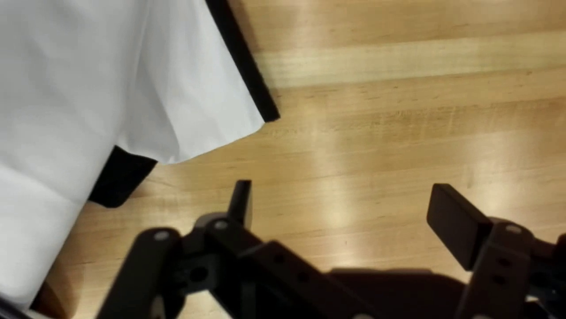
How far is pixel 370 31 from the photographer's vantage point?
0.239 m

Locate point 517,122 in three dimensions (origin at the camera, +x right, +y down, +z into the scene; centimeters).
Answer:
(20.4, -3.2, 28.2)

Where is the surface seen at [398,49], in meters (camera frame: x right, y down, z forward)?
(0.087, -0.083, 0.246)

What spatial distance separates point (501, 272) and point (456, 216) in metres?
0.052

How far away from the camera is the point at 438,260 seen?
1.077 feet

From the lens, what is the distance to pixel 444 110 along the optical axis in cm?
26.9

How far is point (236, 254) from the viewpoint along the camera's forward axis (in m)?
0.095

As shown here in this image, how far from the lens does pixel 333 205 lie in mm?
289

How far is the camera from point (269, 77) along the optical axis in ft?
0.788

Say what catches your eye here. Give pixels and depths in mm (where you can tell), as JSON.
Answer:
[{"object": "black strip", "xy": [248, 66], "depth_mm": 226}, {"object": "wooden table", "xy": [398, 146], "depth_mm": 276}, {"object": "white cloth", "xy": [58, 101]}]

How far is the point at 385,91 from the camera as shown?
25.7cm

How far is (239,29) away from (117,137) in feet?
0.344

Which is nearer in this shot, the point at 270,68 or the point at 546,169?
the point at 270,68

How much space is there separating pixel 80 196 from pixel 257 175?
12.5cm

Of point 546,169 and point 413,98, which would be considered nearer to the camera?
point 413,98

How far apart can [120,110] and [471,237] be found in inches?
7.46

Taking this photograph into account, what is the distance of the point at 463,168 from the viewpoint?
0.292 meters

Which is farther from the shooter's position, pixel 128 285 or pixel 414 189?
pixel 414 189
